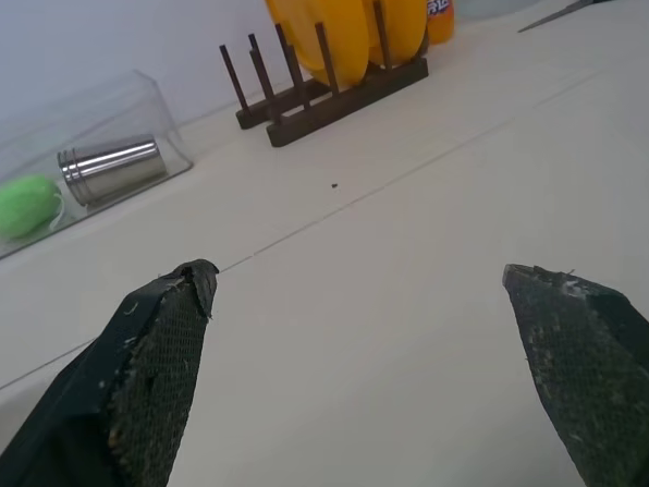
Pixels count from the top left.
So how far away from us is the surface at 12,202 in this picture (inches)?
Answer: 16.1 inches, roughly.
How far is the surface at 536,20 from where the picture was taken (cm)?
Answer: The depth is 57.3 centimetres.
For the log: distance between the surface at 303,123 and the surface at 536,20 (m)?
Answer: Roughly 0.378 metres.
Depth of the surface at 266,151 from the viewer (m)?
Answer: Its depth is about 0.444 metres.
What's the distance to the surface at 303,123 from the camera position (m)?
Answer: About 0.443 metres from the camera.
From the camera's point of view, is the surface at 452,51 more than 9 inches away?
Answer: Yes.
